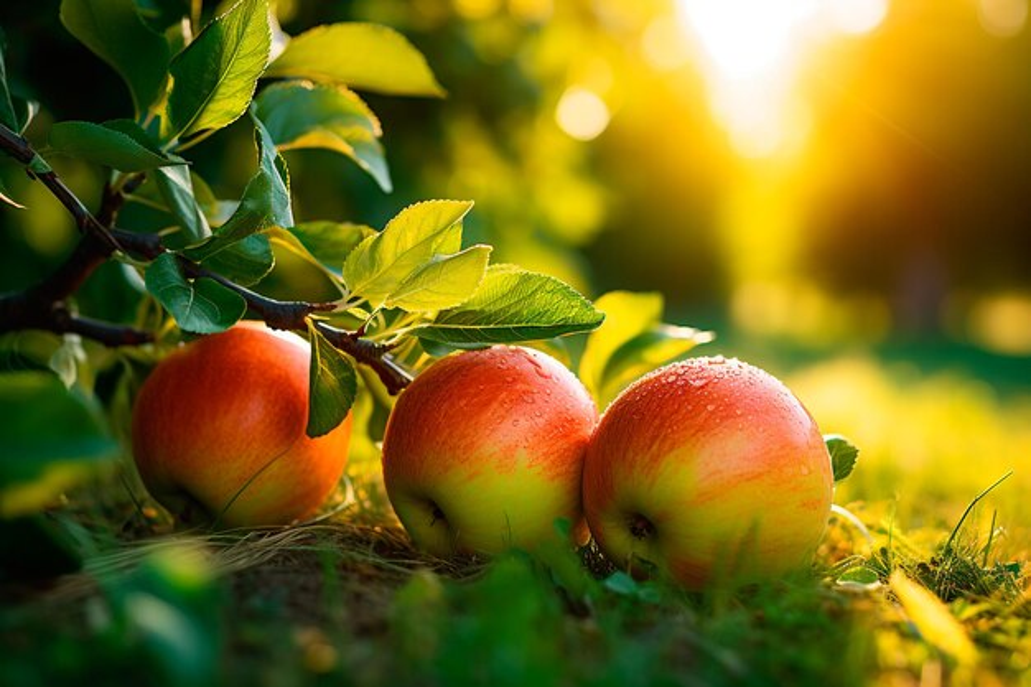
For my lab report, what is the width of the red apple near column 709, row 476?
[A] 0.038m [B] 0.076m
Answer: [B]
Tell me the distance from the viewpoint to the green leaf near column 513, row 312.
[A] 0.240m [B] 0.487m [C] 0.986m [D] 1.997m
Answer: [B]
